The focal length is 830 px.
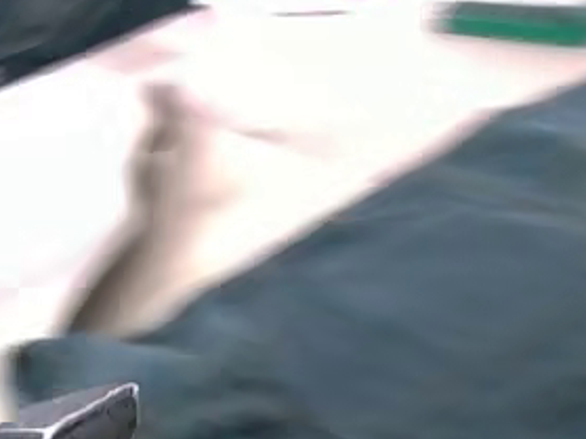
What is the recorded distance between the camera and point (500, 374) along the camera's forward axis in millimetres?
280

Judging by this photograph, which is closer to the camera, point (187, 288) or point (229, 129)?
point (187, 288)

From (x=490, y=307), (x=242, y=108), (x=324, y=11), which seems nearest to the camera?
(x=490, y=307)

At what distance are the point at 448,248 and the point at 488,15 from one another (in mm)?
325

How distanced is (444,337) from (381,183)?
0.490 ft

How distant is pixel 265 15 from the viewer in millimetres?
809

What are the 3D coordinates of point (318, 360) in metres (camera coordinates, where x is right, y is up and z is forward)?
(0.010, -0.054, 0.314)

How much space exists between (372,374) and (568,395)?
0.07m

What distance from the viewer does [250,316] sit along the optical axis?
1.173 feet

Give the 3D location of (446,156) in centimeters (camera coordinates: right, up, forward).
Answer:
(8.4, 3.4, 45.0)

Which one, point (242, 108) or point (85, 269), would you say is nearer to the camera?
point (85, 269)

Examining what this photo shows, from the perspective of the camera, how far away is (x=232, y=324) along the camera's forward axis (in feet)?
1.16

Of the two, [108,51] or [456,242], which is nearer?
[456,242]

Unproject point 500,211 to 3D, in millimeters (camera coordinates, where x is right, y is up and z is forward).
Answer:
(99, 4, 388)

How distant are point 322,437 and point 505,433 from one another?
6.0 centimetres

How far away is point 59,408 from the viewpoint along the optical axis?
0.09 meters

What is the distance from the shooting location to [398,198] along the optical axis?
42.3 cm

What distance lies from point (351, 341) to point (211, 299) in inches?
3.30

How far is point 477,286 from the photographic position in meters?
0.34

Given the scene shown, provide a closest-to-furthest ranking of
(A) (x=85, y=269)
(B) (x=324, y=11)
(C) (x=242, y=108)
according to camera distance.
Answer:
(A) (x=85, y=269)
(C) (x=242, y=108)
(B) (x=324, y=11)

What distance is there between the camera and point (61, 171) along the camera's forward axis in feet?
1.90

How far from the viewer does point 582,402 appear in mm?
256

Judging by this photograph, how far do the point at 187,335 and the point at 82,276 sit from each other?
114 millimetres
